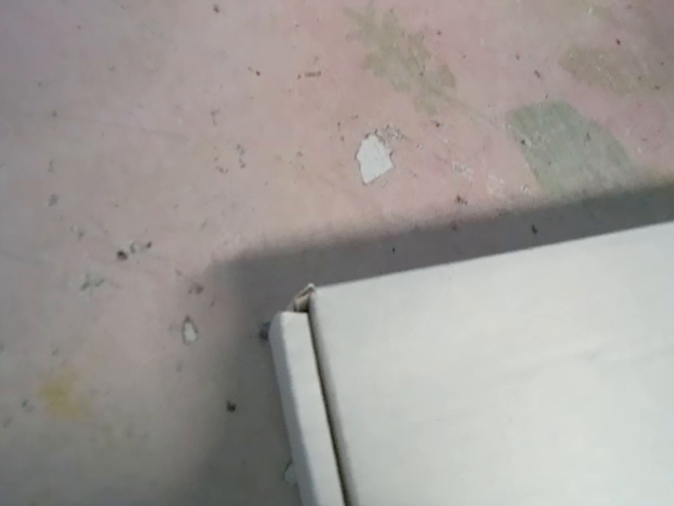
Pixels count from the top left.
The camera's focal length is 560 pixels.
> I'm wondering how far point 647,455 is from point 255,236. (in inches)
3.8 in
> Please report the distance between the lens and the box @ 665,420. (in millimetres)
114 mm
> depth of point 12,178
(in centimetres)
12.6 cm
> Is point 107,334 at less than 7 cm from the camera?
nope
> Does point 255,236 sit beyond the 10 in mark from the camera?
nope
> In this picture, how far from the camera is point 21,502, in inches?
4.3 in
